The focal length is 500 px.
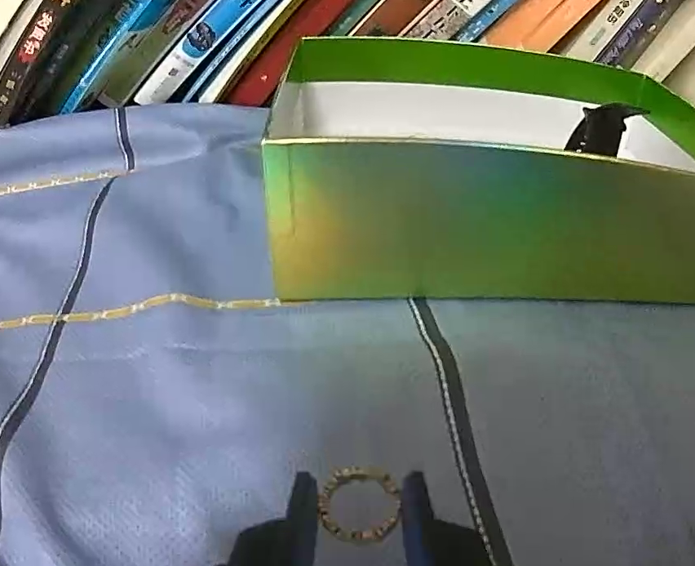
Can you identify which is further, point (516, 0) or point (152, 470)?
point (516, 0)

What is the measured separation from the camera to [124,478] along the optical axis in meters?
0.144

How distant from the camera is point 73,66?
30.1 centimetres

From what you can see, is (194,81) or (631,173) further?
(194,81)

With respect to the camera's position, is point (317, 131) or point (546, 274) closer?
point (546, 274)

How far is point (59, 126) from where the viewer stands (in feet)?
1.007

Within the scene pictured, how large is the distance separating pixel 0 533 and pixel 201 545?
0.072 meters

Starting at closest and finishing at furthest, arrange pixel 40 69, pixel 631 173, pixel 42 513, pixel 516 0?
pixel 42 513
pixel 631 173
pixel 40 69
pixel 516 0

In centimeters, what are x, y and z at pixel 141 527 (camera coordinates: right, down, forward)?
(-6.4, 7.2, 13.1)

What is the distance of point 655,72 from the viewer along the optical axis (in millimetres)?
331

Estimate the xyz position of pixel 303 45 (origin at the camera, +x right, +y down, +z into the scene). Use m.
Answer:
(-0.031, -0.170, 0.327)

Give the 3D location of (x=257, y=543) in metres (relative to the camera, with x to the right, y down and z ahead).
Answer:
(-0.018, 0.049, 0.085)

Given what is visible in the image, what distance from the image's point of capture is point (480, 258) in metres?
0.200

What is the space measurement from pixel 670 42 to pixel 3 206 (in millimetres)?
523

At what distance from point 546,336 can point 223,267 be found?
0.489 ft

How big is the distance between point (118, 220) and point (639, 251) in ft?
0.881

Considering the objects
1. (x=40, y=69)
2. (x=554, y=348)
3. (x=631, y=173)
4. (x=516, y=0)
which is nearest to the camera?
(x=631, y=173)

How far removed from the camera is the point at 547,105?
1.154 feet

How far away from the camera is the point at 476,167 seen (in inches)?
6.82

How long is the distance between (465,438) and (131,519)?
0.371 feet

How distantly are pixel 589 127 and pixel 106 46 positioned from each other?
30.7 cm

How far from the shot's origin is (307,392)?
175mm

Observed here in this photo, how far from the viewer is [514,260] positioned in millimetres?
201
